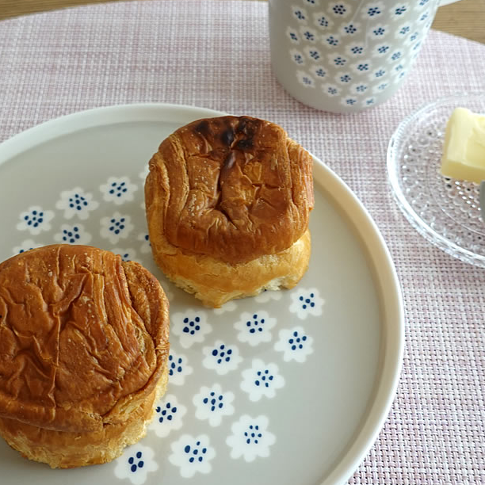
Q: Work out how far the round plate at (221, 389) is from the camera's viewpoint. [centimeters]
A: 32.0 centimetres
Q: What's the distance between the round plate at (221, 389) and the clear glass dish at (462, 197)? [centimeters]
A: 14.1 centimetres
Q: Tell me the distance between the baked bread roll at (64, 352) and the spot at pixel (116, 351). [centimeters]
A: 1.8 centimetres
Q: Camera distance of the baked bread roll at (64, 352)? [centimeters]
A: 28.8 centimetres
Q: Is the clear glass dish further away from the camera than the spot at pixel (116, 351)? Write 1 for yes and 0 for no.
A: 1
